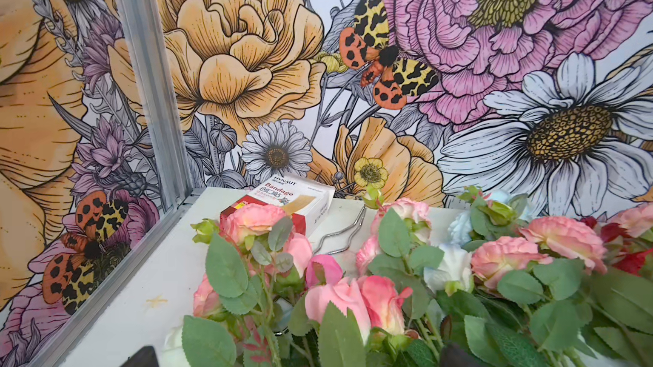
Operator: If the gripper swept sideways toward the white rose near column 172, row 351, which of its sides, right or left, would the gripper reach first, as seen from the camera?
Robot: Right.
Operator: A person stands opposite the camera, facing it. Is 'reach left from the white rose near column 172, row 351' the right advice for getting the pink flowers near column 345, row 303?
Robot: Yes.
